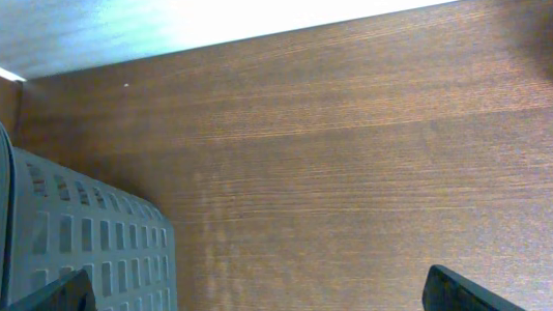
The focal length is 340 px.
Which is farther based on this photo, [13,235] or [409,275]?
[409,275]

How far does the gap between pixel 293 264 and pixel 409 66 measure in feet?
0.927

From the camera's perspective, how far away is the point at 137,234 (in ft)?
1.150

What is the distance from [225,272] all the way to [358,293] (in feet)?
0.535

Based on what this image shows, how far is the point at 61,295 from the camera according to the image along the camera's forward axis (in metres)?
0.079

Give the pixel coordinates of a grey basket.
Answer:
(85,260)

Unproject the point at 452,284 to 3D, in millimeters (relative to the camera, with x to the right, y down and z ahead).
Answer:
(43, 31, 82)

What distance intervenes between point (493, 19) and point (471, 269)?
0.296 meters

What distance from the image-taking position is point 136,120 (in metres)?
0.499

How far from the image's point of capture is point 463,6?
16.96 inches

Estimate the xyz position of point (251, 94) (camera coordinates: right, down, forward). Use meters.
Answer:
(-0.036, -0.083, 0.467)

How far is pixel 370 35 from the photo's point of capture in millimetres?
449

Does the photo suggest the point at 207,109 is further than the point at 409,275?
Yes

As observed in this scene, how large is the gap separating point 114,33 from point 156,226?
27.8 centimetres

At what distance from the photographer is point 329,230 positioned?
403 millimetres

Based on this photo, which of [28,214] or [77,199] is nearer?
[28,214]

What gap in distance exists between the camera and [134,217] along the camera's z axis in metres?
0.351

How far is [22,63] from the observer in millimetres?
528
